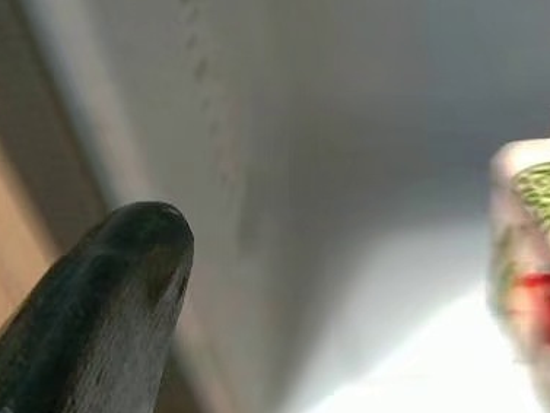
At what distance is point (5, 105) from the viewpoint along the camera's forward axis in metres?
0.140

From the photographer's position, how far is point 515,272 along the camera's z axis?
0.218m

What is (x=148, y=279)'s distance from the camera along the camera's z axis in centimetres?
8.3

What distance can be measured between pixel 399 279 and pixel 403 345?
0.037 m

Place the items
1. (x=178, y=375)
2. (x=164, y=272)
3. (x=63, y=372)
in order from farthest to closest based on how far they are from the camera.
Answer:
(x=178, y=375), (x=164, y=272), (x=63, y=372)

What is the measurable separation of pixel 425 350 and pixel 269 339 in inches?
2.54

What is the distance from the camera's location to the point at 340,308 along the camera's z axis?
26.3 cm

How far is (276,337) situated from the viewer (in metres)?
0.235

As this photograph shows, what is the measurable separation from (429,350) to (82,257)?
18.8cm

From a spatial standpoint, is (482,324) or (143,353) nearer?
(143,353)

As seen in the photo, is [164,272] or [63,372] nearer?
[63,372]

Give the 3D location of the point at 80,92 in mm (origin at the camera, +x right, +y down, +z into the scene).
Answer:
(-44, -26, 138)

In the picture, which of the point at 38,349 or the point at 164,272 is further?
the point at 164,272

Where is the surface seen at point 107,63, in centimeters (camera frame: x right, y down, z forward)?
(-3.9, -3.3, 13.9)

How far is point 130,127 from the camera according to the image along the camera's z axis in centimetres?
14.9

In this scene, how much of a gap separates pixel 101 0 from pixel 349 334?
16.9 centimetres

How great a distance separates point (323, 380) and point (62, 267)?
0.178m

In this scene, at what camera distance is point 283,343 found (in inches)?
9.39

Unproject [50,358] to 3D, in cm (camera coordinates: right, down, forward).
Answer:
(-2.3, 1.6, 6.4)

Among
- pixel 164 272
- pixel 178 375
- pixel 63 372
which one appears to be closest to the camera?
pixel 63 372

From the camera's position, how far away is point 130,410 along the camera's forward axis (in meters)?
0.077

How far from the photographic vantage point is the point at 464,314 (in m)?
0.246
